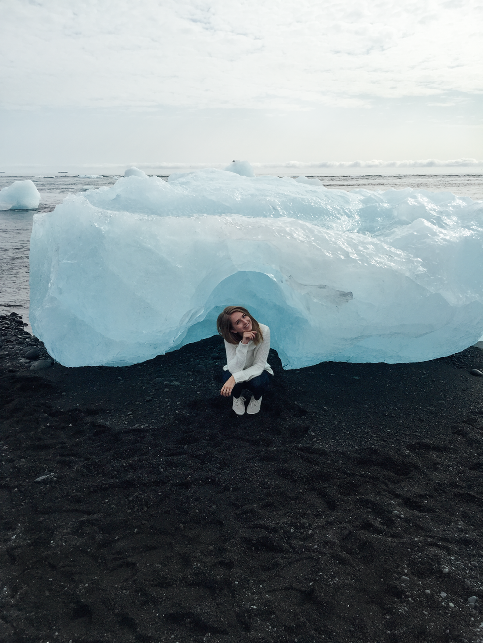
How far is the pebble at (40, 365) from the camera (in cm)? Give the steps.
Edges: (29, 367), (51, 362)
True size ~ 22.5 cm
Size in the image = sqrt((51 - 29)**2 + (367 - 362)**2) = 23 px
Focal length ~ 420 px
Depth = focal length * true size / size in the image = 420 * 22.5 / 23 = 410.9 cm
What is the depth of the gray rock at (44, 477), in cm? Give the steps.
Edges: (33, 480), (55, 476)
True size ~ 14.5 cm
Size in the image = sqrt((55 - 33)**2 + (480 - 476)**2) = 22 px
Depth = focal length * true size / size in the image = 420 * 14.5 / 22 = 276.8 cm
